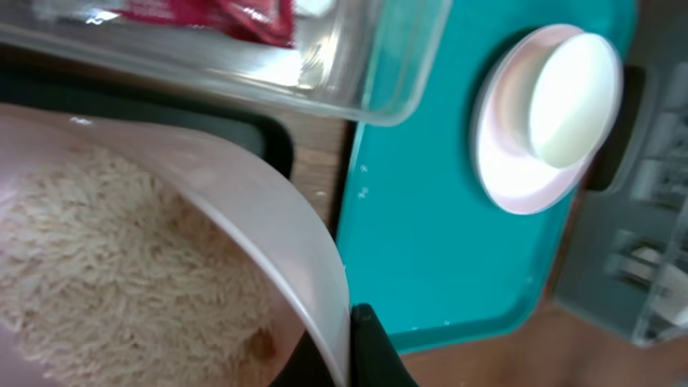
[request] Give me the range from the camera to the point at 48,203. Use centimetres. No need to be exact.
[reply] 11cm
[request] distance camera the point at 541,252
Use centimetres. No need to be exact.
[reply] 44cm
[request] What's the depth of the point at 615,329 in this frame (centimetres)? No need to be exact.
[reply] 42cm
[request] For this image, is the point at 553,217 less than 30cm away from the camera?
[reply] no
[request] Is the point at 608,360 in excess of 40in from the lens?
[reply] no
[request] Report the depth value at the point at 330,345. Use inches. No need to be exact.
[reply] 3in
